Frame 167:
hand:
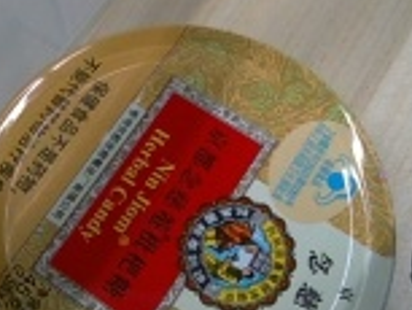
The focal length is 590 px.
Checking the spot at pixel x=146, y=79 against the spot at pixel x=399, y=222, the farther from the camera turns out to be the spot at pixel x=399, y=222.
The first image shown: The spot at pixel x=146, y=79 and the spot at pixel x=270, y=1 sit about five centimetres from each other.
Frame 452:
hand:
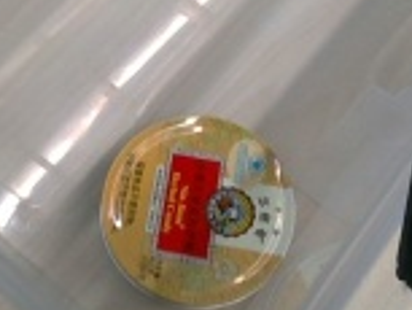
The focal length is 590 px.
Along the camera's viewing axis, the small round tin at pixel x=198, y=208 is twenty-one centimetres out.
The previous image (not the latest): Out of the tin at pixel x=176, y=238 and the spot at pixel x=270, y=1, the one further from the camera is the spot at pixel x=270, y=1.
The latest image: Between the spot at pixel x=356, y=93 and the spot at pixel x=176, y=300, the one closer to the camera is the spot at pixel x=176, y=300.
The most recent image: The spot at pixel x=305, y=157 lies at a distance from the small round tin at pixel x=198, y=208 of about six centimetres.
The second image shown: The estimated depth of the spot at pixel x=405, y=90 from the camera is twenty-seven centimetres.
